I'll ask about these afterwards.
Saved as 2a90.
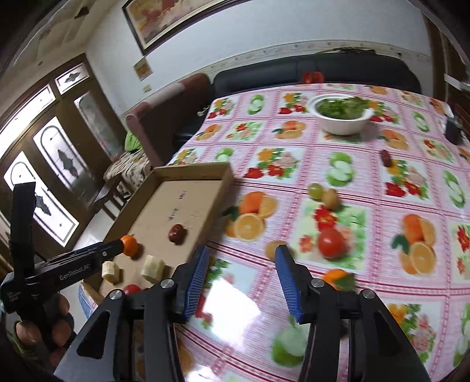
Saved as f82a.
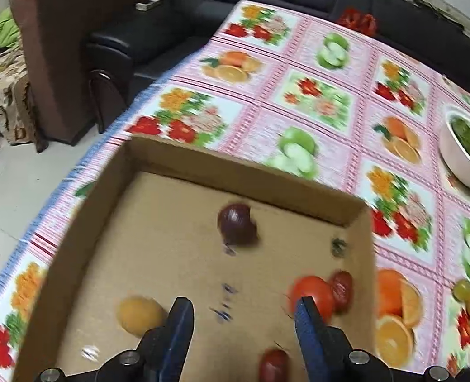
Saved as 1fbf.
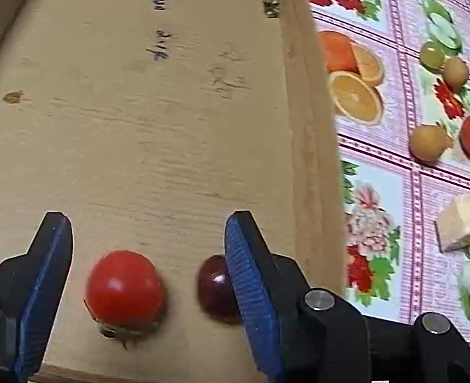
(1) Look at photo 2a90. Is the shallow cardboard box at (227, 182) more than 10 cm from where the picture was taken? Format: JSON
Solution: {"result": true}
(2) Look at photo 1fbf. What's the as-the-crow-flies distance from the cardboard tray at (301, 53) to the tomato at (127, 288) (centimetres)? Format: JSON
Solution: {"result_cm": 19}
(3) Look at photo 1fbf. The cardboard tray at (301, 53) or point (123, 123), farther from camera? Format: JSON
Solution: {"result": "cardboard tray at (301, 53)"}
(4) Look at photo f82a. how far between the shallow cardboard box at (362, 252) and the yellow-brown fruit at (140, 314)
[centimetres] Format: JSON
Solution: {"result_cm": 16}
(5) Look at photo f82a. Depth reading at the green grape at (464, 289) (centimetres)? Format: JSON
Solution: {"result_cm": 19}
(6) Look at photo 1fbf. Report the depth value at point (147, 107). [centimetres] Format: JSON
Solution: {"result_cm": 23}
